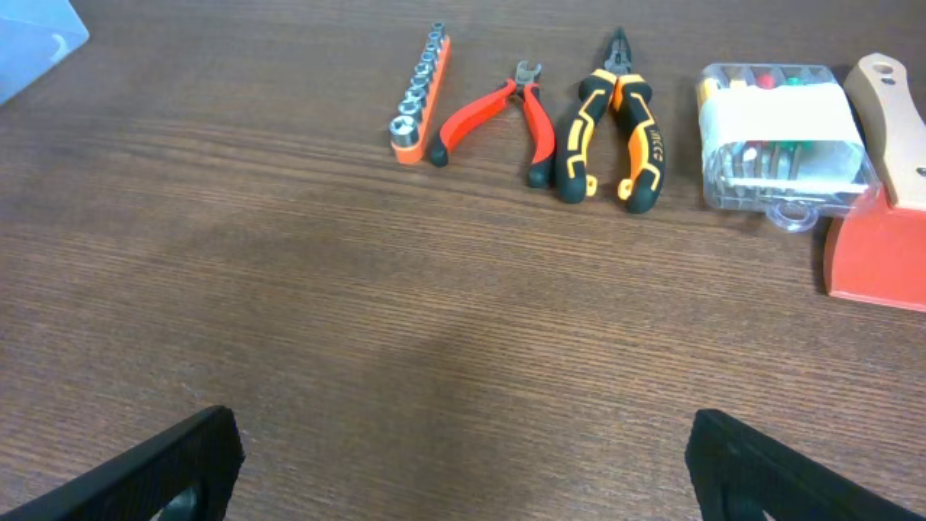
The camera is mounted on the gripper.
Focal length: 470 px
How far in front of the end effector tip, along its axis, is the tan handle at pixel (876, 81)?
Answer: 225 millimeters
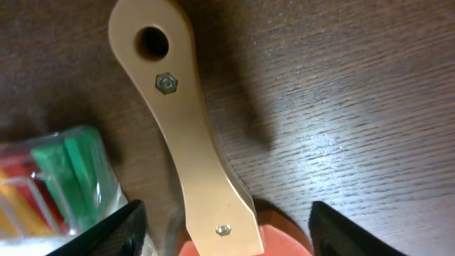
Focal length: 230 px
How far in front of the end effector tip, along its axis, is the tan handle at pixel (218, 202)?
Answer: 8 millimeters
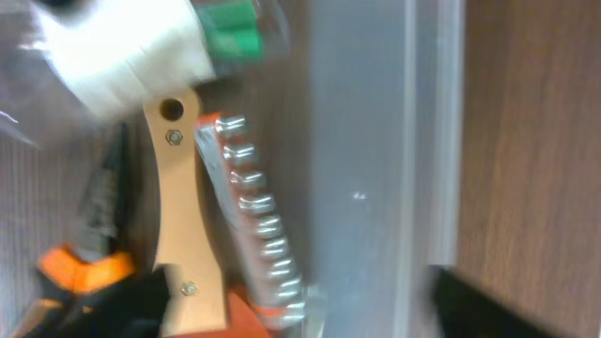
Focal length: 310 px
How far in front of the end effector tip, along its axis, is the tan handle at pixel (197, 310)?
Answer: 36 millimeters
